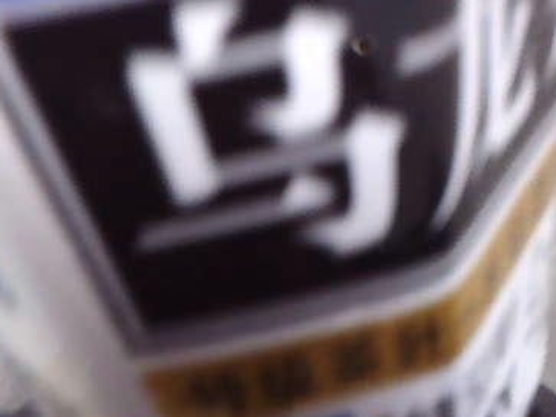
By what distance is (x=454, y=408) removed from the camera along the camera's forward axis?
60 millimetres

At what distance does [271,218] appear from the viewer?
46 millimetres

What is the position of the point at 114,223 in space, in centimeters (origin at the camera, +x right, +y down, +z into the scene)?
(-1.1, 0.1, 4.5)

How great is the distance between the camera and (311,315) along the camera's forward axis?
50mm

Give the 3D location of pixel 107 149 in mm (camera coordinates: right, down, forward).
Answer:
(-10, -4, 43)

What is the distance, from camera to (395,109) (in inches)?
1.77

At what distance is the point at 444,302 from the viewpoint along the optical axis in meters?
0.053

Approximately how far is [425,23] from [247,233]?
0.018m

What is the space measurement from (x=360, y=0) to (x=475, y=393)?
1.46 inches

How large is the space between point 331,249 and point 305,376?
1.1 cm

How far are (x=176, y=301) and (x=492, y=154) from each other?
2.6 cm

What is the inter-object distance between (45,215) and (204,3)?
0.057 feet

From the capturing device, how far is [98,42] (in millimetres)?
40

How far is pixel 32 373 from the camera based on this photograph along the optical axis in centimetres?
6.1

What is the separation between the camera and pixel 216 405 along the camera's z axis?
55 millimetres

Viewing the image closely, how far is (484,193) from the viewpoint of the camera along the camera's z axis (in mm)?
53

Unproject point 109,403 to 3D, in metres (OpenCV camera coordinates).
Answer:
(-0.014, 0.016, 0.057)

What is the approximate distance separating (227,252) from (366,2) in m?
0.018
